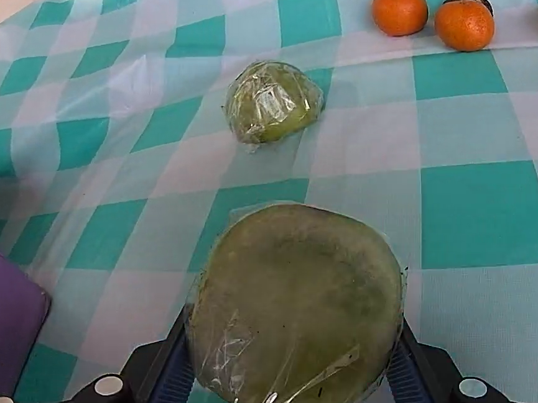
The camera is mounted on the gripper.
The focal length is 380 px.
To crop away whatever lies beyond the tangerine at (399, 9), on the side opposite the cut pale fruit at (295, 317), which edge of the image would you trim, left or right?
Right
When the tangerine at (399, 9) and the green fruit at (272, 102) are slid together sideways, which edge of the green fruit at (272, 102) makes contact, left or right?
Right
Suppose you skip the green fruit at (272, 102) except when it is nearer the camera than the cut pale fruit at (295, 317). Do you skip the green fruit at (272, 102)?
Yes
